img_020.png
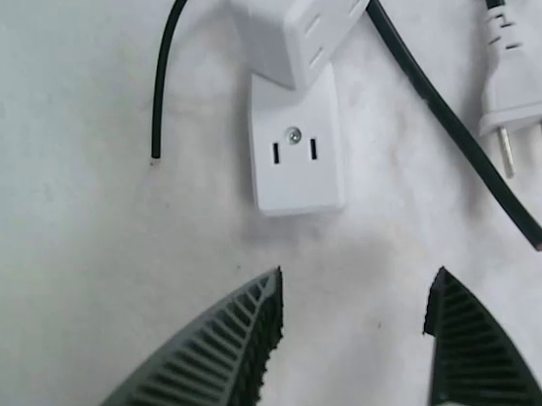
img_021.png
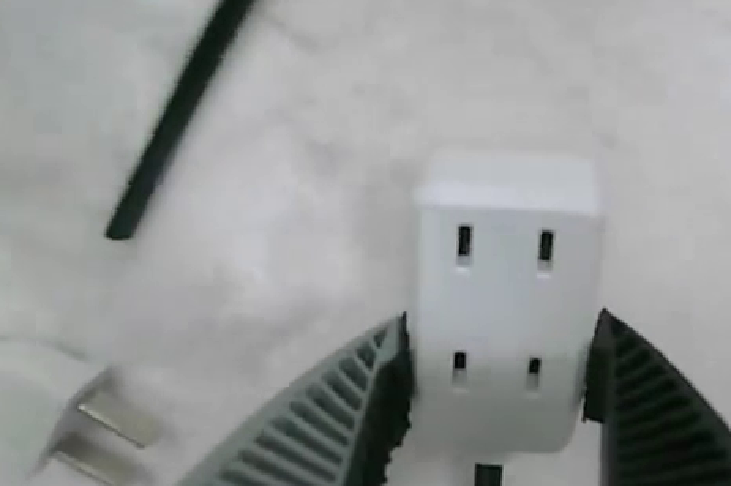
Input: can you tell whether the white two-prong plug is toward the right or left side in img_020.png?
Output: Right.
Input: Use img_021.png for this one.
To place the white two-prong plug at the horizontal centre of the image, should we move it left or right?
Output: Right.
